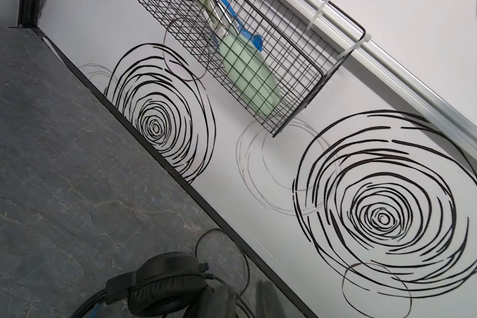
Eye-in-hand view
[request] Looking at the image, does the big earcup located at (165, 295) sit to the right of the end effector?
[reply] no
[request] Is the big earcup located at (165, 295) still farther away than 40 cm along the line the tool tip is pointing?
[reply] no
